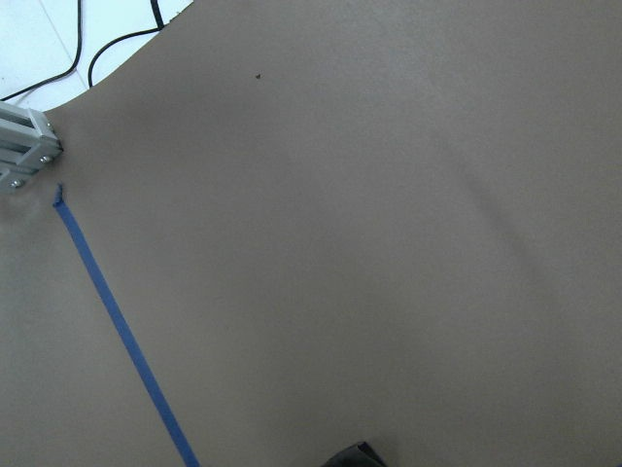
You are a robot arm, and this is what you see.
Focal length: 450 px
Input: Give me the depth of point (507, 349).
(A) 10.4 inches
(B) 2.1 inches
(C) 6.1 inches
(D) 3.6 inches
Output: (A) 10.4 inches
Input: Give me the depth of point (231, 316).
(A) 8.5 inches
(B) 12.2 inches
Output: (B) 12.2 inches
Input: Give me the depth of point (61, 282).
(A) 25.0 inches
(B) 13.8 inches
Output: (B) 13.8 inches
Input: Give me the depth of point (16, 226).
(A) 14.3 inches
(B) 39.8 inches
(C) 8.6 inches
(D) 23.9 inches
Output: (A) 14.3 inches
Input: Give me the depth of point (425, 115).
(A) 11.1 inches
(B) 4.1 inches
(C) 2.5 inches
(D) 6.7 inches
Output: (A) 11.1 inches
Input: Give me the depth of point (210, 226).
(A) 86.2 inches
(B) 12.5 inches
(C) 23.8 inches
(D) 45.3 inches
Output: (B) 12.5 inches
